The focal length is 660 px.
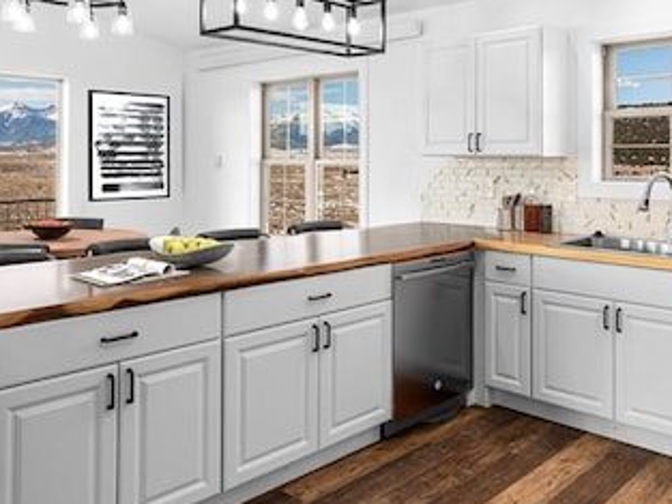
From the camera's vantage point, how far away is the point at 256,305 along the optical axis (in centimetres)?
262

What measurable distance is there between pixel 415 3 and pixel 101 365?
3320mm

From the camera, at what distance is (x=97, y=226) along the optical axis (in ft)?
17.7

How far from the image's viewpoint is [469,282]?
139 inches

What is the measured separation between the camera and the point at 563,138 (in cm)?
373

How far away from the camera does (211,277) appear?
250cm

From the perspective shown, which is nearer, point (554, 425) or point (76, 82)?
point (554, 425)

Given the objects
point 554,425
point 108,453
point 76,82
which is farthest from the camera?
point 76,82

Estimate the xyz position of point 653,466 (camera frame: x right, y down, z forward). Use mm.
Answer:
(1387, 934, 2827)

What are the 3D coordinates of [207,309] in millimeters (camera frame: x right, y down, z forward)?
(-436, 193, 2474)

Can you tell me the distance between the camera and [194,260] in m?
2.73

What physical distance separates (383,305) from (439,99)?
5.24ft

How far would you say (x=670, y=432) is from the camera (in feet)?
9.31

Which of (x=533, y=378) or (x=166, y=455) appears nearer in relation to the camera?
(x=166, y=455)

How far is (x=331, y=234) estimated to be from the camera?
3760 millimetres

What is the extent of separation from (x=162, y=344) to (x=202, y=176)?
4647 millimetres

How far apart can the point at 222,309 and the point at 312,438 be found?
2.38 ft

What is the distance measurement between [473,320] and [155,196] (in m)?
4.25

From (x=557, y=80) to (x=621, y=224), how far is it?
92 cm

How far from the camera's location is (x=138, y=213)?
6.80m

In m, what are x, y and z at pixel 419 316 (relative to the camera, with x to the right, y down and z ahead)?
(0.42, 0.31, 3.28)

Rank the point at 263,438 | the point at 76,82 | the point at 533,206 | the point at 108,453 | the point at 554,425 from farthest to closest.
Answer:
the point at 76,82, the point at 533,206, the point at 554,425, the point at 263,438, the point at 108,453
